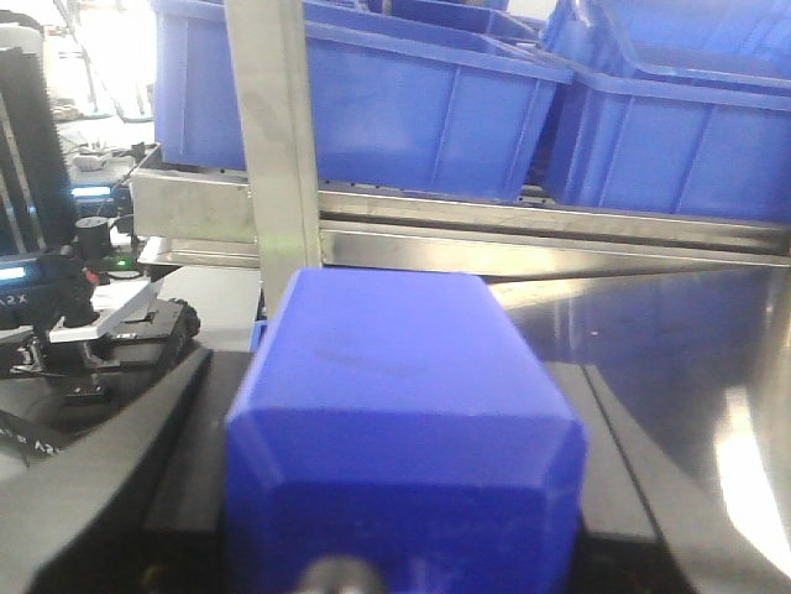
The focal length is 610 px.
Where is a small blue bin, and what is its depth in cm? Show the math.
Pixel: (640, 145)
Edges: (666, 212), (683, 84)
Size in pixels = √((683 − 666)² + (212 − 84)²) = 129 px
Real size ≈ 14.6 cm
Distance from the camera = focal length × real size ÷ size in pixels = 610 × 14.6 ÷ 129 = 69.0 cm
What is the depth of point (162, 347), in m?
1.56
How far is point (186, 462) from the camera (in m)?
0.08
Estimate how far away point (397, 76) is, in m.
0.66
